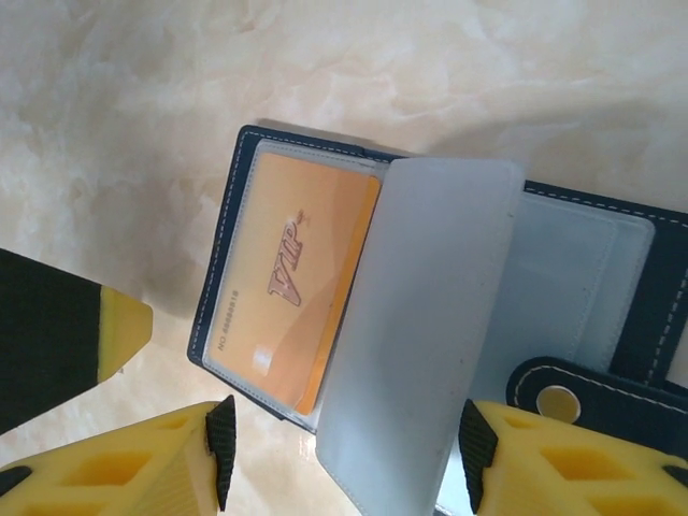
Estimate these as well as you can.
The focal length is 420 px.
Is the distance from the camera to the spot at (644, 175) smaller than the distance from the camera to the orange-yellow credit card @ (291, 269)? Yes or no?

yes

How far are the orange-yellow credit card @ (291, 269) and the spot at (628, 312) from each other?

Around 10.4 cm.

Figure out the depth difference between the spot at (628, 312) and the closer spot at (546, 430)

Depth difference is 3.2 cm.

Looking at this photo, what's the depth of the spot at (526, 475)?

About 6.2 cm from the camera.

